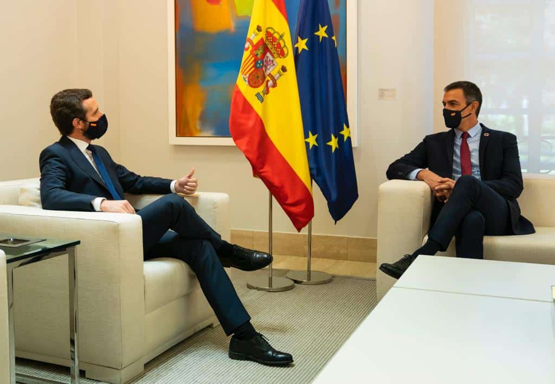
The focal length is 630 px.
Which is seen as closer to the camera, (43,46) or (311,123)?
(311,123)

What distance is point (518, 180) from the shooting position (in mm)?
3477

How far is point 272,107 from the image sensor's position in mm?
3662

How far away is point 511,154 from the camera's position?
3.55m

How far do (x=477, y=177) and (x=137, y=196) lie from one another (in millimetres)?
1910

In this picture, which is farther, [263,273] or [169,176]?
[169,176]

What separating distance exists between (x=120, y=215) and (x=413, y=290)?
1139 millimetres

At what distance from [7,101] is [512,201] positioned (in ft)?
10.9

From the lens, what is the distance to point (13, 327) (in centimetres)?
191

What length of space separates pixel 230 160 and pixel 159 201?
2201mm

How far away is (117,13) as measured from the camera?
518 cm

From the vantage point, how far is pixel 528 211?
3.60 meters

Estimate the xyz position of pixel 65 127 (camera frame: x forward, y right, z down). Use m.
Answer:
(2.97, -1.00, -0.31)

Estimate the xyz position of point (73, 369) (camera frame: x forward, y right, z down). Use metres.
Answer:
(2.22, -0.72, 0.63)

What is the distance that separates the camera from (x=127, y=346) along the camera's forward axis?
239 cm

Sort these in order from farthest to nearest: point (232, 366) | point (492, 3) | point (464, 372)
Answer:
1. point (492, 3)
2. point (232, 366)
3. point (464, 372)

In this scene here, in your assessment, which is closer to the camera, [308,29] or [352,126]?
[308,29]

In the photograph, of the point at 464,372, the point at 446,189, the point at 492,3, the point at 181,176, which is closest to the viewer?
the point at 464,372

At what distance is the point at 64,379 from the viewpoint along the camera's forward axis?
95.9 inches

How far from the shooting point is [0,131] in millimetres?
4262

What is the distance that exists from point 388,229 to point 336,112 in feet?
3.10

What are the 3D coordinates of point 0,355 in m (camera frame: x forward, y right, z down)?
(1.81, -0.80, 0.47)

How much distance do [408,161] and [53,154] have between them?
2036 millimetres
